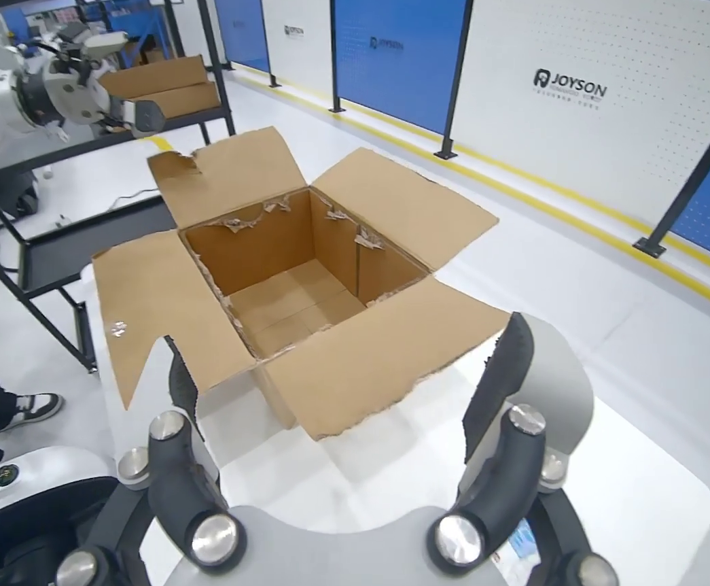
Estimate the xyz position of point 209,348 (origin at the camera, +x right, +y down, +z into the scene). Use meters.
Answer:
(-0.146, 0.057, 0.330)

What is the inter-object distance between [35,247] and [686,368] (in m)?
2.38

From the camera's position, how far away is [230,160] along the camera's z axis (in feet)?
1.79

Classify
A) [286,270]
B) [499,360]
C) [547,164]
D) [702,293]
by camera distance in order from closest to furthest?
1. [499,360]
2. [286,270]
3. [702,293]
4. [547,164]

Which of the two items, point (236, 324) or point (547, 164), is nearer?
point (236, 324)

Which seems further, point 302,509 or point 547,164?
point 547,164

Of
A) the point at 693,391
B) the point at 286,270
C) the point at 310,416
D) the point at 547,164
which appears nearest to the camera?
the point at 310,416

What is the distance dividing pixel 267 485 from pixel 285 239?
400 millimetres

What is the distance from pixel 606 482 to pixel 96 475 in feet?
2.81

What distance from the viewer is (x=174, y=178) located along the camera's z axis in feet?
1.66

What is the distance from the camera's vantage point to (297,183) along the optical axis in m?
0.58

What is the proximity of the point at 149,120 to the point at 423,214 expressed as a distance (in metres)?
0.42

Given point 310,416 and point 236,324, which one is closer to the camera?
point 310,416

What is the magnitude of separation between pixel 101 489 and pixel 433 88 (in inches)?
114.92

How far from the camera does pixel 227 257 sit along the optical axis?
567 mm

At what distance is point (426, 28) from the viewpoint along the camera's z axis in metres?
2.31

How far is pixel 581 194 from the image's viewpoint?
201.1cm

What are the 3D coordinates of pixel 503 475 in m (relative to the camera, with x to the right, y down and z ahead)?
(0.032, 0.039, 0.069)

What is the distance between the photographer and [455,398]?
1.497ft

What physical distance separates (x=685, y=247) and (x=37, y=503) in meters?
2.68

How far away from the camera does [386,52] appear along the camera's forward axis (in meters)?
2.63

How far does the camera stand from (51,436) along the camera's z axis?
0.95 metres

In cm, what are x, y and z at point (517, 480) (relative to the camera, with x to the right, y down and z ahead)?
(3.4, 4.0, 6.8)
